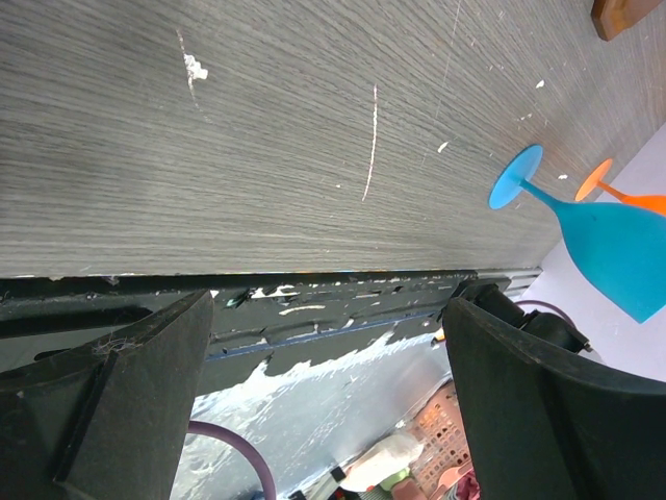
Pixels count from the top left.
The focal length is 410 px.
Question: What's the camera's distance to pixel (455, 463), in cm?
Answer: 91.6

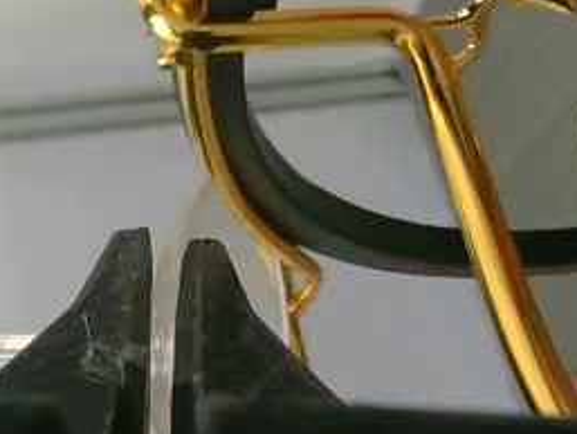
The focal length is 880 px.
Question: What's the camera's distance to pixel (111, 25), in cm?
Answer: 67.1

